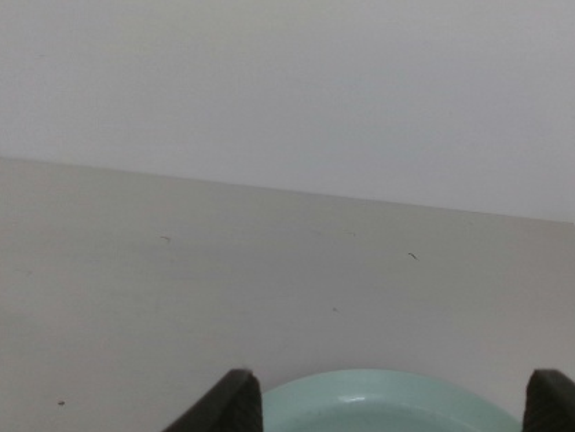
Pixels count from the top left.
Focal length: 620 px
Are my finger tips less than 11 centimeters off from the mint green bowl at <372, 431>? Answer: no
